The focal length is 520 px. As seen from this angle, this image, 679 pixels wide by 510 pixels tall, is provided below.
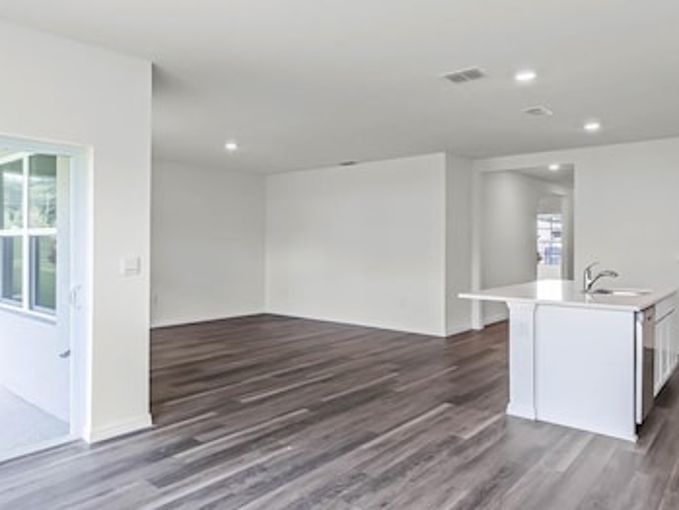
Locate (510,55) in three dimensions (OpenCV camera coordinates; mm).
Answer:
(1164, -1405, 3828)

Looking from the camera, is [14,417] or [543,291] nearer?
[14,417]

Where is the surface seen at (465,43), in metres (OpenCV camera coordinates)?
(0.81, -1.41, 3.58)

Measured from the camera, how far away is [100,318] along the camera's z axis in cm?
339

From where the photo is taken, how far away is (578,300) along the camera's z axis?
14.1 feet

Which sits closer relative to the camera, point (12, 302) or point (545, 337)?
point (12, 302)

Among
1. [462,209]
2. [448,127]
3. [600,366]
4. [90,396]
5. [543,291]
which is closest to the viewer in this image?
[90,396]

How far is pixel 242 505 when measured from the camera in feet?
8.88

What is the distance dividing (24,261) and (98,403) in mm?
1212

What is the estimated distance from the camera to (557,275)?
12.1 metres

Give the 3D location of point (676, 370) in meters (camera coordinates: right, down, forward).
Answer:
(3.52, 1.23, 6.13)

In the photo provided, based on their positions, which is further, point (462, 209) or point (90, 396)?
point (462, 209)

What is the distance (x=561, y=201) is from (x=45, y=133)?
1130 cm

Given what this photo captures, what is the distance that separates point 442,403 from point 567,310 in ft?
4.12

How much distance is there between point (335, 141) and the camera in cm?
682

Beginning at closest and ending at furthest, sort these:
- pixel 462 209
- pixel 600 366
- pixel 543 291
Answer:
1. pixel 600 366
2. pixel 543 291
3. pixel 462 209

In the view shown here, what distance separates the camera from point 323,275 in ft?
30.2

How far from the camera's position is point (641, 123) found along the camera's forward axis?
6.10 metres

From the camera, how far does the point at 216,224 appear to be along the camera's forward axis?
29.6 ft

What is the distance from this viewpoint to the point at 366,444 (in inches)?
142

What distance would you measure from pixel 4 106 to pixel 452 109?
3986mm

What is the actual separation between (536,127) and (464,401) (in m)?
3.28

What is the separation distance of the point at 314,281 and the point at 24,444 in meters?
6.39
